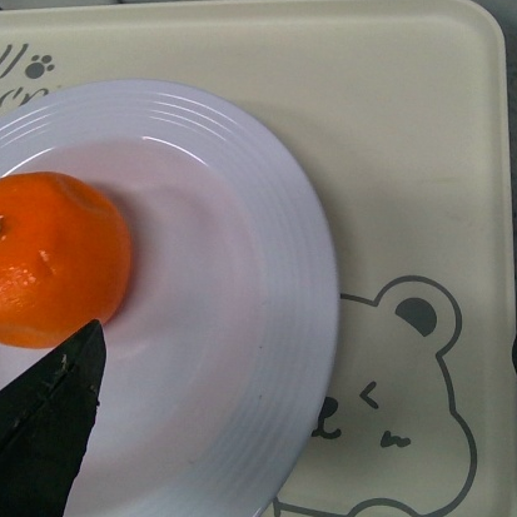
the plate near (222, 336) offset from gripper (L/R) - left: 0.9 in
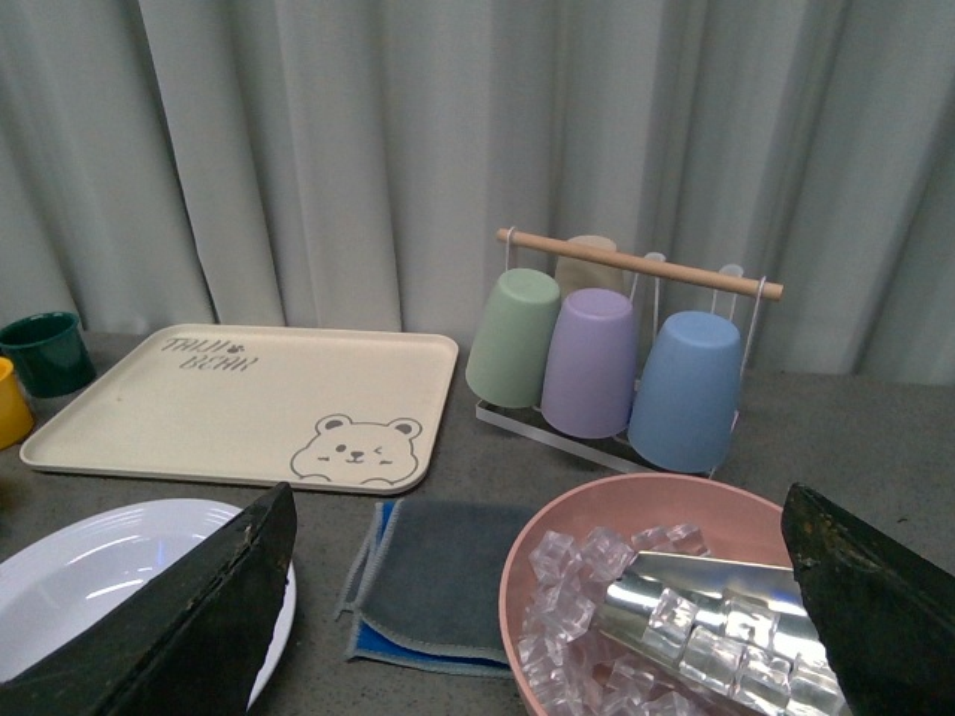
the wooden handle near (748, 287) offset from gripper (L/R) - right: 7.8 in
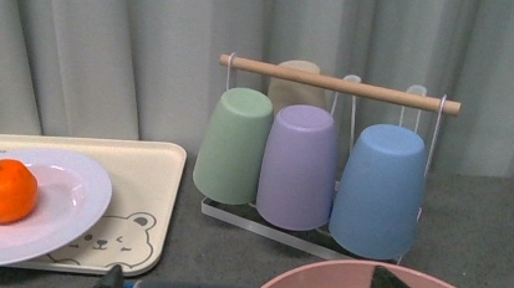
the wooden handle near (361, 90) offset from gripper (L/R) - right: 6.1 in
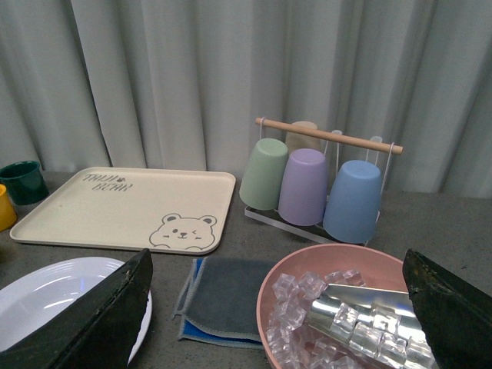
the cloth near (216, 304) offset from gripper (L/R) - left: 1.9 in
